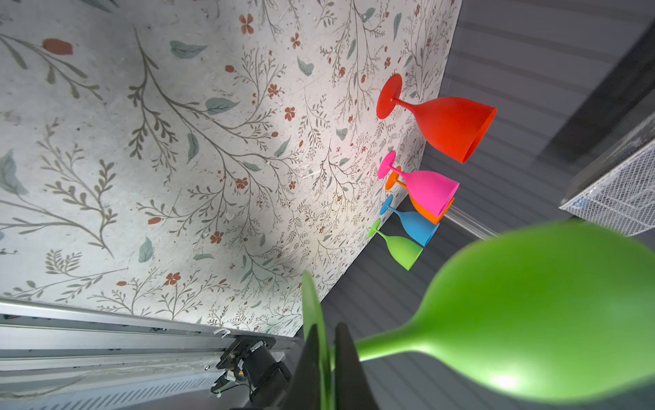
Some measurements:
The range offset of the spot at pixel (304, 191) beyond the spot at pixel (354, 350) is 30 centimeters.
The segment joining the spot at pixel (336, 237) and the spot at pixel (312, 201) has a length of 20 centimeters.
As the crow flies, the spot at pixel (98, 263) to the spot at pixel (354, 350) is 24 centimeters.
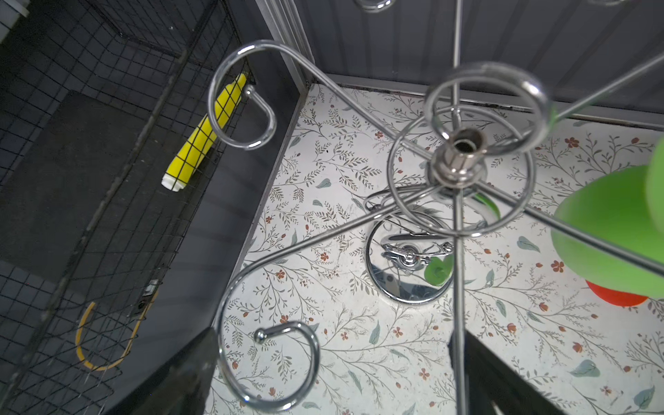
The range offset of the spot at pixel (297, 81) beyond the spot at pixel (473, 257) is 18 centimeters.
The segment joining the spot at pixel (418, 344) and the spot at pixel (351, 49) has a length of 53 centimeters.
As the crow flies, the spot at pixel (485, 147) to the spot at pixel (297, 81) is 55 centimeters.
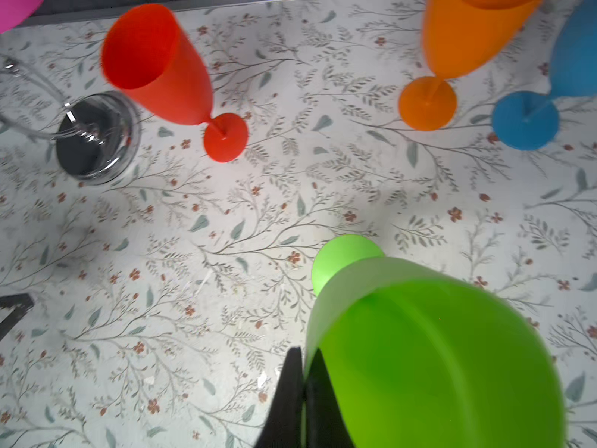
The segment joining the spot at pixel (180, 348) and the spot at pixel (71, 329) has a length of 18 centimeters.
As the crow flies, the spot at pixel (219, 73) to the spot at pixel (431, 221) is 39 centimeters.
